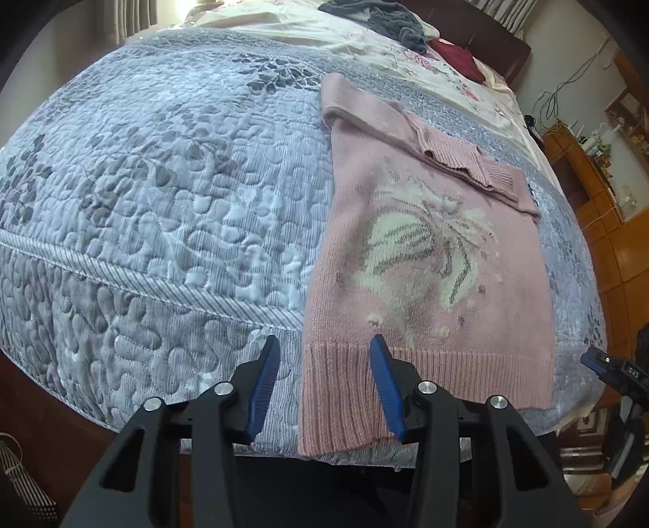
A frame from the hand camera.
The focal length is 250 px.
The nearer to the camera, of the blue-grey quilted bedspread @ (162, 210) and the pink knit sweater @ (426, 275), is the blue-grey quilted bedspread.
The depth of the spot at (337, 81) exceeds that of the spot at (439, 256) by 77 mm.
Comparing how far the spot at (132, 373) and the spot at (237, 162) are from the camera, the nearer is the spot at (132, 373).
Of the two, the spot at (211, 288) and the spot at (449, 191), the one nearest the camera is the spot at (211, 288).
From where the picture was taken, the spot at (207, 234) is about 187 mm away.
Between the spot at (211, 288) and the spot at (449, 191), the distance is 341 mm.
